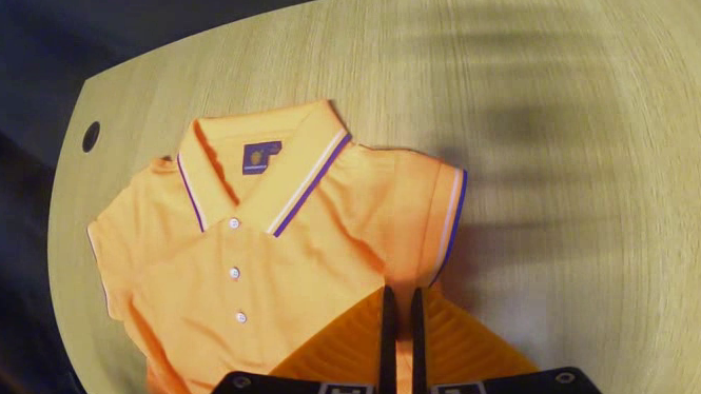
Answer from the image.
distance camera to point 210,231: 27.4 cm
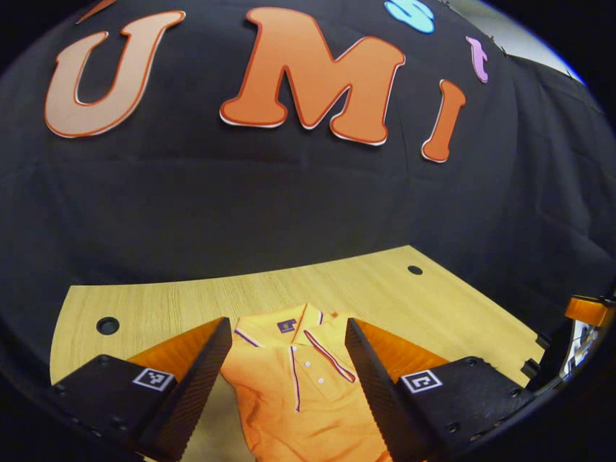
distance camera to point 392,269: 69.4 cm
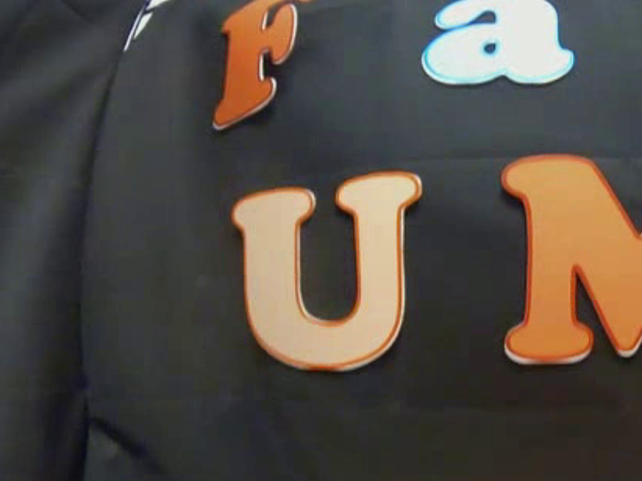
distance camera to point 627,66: 65.5 cm
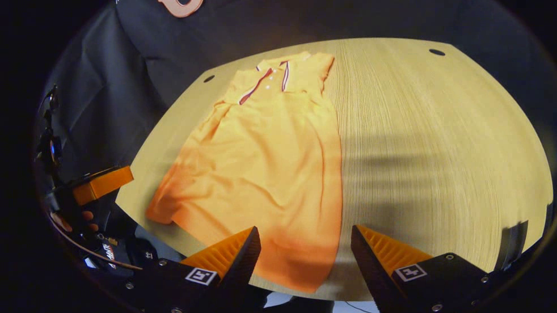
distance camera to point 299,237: 17.1 cm
